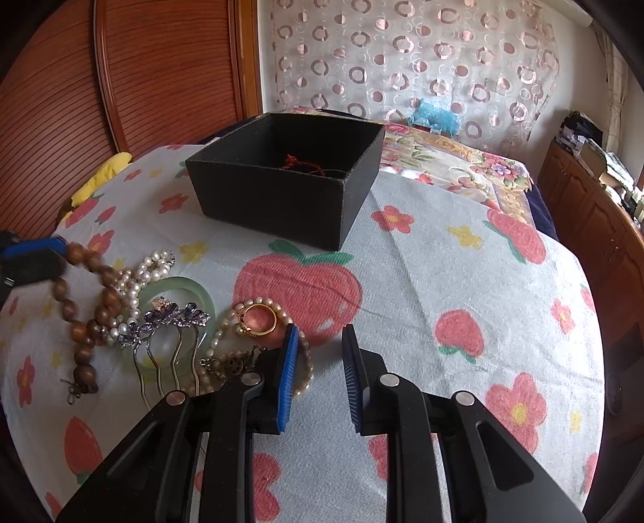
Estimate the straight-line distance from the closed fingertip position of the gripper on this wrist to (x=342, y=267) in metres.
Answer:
0.053

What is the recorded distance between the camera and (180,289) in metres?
0.149

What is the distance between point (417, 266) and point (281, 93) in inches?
90.93

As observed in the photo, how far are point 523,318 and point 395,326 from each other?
10.3 centimetres

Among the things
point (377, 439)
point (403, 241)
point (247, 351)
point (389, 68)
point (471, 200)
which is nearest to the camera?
point (377, 439)

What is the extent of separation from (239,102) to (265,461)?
56.88 inches

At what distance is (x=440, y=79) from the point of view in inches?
49.41

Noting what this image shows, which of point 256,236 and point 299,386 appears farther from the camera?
point 256,236

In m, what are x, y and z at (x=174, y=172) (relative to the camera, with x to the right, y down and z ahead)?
(-0.195, -0.131, 0.270)

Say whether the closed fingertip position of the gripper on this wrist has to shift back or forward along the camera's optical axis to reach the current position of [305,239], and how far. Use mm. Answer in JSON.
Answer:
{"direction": "forward", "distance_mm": 44}

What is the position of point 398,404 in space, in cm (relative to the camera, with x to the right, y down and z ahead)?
(2.3, 4.0, 6.5)

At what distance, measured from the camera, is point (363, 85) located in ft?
4.972

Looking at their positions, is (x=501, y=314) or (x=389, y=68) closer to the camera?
(x=501, y=314)

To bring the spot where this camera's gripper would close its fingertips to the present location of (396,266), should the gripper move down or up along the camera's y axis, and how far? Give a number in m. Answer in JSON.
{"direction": "up", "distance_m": 0.040}

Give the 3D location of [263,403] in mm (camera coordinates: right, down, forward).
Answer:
(-18, 42, 70)

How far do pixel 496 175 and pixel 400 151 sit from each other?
0.467 meters

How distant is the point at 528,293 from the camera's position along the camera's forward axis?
0.476 ft

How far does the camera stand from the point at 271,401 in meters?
0.070

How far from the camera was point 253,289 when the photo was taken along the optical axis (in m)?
0.152

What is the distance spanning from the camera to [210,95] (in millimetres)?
867

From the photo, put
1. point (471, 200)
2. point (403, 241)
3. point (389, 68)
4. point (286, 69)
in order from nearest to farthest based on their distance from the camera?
point (403, 241)
point (471, 200)
point (389, 68)
point (286, 69)

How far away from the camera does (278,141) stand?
241 millimetres

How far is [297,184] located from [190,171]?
94 millimetres

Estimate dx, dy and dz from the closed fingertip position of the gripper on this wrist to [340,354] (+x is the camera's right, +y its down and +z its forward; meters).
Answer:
(0.009, 0.007, -0.004)

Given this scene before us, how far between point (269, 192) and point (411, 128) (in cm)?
128.2

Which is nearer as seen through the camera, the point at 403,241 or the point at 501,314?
the point at 501,314

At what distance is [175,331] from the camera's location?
131 mm
